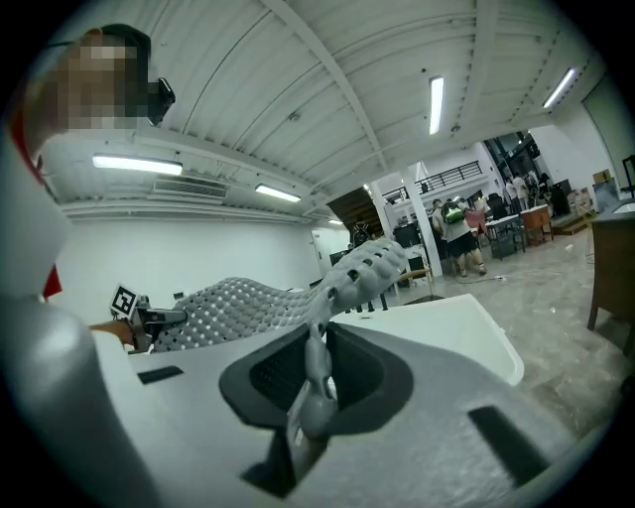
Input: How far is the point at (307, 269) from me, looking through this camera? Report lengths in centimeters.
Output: 511.7 centimeters.
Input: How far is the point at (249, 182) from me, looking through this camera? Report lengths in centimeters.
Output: 270.5 centimeters.
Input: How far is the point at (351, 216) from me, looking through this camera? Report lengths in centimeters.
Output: 486.7 centimeters.
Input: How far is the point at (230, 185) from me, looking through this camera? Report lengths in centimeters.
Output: 237.1 centimeters.
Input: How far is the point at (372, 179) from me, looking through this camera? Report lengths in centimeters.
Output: 349.4 centimeters.
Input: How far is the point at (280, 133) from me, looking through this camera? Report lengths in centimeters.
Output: 181.4 centimeters.
